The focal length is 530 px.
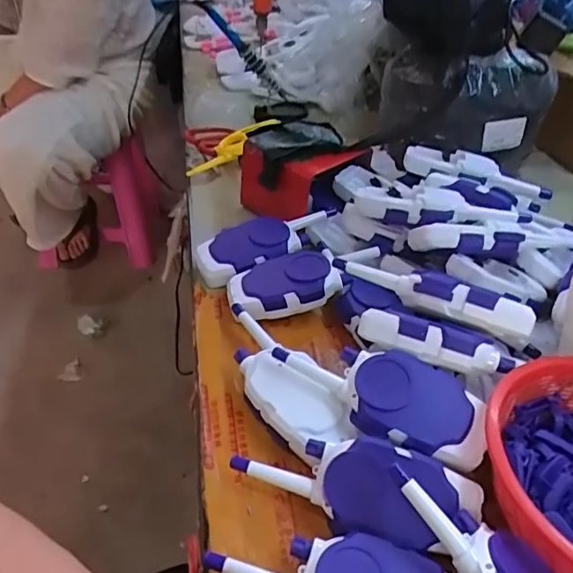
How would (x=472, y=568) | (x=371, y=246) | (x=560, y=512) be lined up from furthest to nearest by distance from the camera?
1. (x=371, y=246)
2. (x=560, y=512)
3. (x=472, y=568)

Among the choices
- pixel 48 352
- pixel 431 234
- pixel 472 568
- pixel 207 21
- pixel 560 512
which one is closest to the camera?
pixel 472 568

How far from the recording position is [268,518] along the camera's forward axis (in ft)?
1.23

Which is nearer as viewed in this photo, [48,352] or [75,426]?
[75,426]

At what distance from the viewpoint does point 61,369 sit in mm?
1320

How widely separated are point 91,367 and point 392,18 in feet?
3.51

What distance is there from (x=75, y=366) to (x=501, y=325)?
3.970ft

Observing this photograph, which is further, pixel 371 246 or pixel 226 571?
pixel 371 246

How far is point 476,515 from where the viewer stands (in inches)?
13.61

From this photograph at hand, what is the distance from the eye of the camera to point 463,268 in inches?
19.13

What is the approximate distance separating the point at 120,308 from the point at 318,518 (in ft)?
3.99

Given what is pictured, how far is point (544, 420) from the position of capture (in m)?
0.41

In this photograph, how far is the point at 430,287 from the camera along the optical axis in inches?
16.89

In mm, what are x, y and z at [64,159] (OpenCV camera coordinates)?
(-482, -275, 1146)

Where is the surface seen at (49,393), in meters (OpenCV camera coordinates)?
(-0.565, 0.256, 1.259)

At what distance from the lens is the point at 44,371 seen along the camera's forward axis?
1.30m

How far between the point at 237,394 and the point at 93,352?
1.08 meters

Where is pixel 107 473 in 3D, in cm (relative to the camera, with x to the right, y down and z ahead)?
(-37.4, 39.1, 110.0)

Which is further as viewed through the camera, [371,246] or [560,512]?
[371,246]

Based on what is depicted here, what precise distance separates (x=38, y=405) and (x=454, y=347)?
113.3 cm

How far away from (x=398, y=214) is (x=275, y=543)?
0.32m

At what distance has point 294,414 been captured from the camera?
1.328 feet

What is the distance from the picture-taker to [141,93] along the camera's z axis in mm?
1260
